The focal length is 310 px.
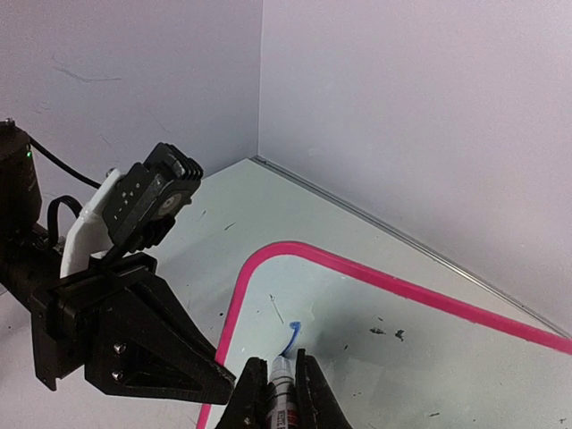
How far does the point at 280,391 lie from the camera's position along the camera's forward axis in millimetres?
71

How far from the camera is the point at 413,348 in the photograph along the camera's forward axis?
11.8cm

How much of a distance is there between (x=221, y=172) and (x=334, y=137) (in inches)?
10.27

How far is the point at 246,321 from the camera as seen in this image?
14.4 centimetres

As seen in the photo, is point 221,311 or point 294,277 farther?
point 221,311

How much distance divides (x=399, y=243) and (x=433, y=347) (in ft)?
1.461

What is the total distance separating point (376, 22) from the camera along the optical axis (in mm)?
418

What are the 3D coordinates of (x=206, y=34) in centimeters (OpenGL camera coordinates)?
(-13.7, 33.9, -50.0)

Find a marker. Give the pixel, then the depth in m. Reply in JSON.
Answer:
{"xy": [283, 387], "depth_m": 0.072}

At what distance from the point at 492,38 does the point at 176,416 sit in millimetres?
632

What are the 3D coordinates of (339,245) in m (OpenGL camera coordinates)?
(0.102, -0.052, -0.521)

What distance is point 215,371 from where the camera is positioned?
0.475ft

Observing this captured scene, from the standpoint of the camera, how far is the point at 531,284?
412 millimetres

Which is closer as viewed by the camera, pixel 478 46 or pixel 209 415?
pixel 209 415

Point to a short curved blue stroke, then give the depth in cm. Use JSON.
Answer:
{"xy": [294, 336], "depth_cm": 13.6}

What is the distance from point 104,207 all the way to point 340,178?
54.2 centimetres

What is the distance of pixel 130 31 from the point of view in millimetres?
393

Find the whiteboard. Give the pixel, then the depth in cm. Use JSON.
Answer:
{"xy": [420, 358], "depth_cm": 11.7}

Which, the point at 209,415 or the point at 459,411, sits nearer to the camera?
the point at 459,411

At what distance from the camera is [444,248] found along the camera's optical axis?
523 mm
